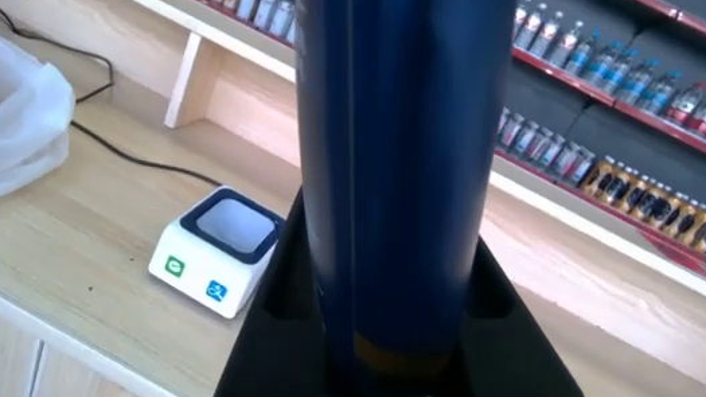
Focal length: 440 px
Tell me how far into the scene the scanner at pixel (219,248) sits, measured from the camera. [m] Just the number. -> 0.388
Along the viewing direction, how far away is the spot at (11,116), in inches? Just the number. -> 17.4
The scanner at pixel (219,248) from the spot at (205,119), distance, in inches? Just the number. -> 17.5
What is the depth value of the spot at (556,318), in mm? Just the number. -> 708
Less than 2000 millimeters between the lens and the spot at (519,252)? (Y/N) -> Y
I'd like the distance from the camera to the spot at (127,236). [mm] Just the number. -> 432
